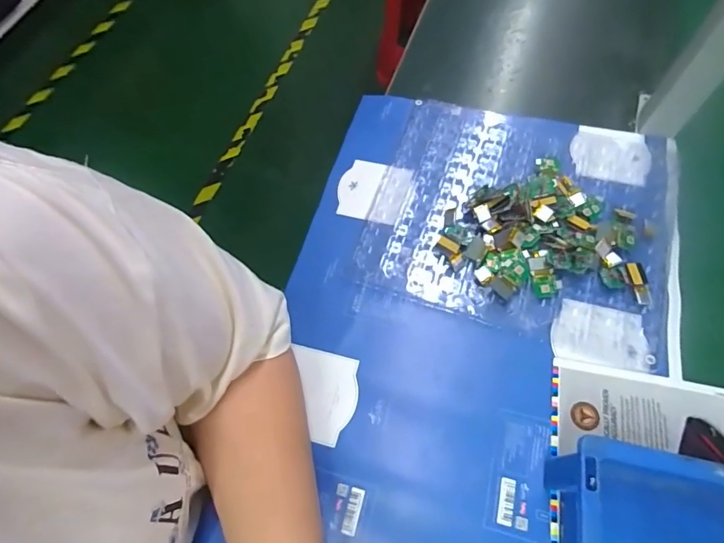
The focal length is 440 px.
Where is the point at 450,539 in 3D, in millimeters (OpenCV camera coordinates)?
(69, 209, 343)

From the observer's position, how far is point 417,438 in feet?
1.24

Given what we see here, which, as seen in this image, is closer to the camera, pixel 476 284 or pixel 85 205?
pixel 85 205

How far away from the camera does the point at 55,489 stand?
7.60 inches

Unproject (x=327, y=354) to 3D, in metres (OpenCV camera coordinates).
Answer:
(-0.032, 0.078, 0.410)

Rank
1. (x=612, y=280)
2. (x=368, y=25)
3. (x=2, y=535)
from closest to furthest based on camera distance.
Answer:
(x=2, y=535) → (x=612, y=280) → (x=368, y=25)

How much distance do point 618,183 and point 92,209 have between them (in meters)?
0.49

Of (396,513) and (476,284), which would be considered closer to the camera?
(396,513)

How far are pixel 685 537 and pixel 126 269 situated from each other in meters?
0.42

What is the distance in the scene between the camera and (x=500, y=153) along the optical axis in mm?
500

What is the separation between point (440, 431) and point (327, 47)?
1713 mm

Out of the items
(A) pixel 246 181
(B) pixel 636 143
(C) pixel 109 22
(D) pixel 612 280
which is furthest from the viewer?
(C) pixel 109 22

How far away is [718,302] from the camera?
75.4 centimetres

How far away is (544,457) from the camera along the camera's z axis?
1.182ft

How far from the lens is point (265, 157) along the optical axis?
58.10 inches

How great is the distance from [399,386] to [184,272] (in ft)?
0.72

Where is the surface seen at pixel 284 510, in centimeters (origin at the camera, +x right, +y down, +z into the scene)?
(-5.4, 16.9, 30.9)

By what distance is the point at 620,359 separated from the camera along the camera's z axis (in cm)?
39.0

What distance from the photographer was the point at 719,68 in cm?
42.0

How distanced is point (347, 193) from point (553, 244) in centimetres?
22.2

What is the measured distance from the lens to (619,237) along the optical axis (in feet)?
1.41

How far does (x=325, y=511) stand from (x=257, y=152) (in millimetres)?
1341
